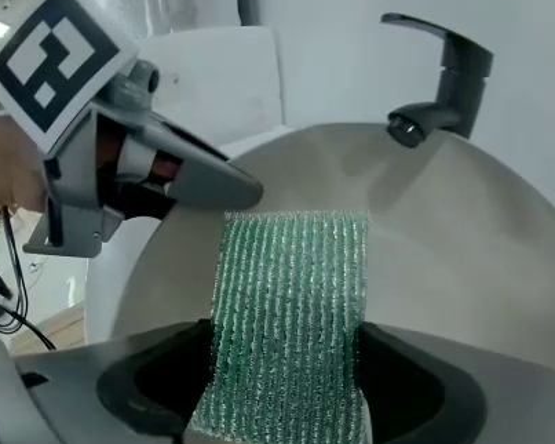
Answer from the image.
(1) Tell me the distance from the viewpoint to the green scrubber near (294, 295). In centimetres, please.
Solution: Approximately 8.9 cm.
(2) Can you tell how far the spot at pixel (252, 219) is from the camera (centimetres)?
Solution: Approximately 10.6 cm.
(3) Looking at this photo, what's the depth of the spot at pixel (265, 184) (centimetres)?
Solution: Approximately 17.4 cm.
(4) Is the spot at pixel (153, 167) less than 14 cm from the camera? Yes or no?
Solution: Yes.
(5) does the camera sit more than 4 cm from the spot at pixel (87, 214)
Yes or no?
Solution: Yes.
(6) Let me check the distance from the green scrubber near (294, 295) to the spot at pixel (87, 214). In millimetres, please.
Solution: Approximately 125 mm.
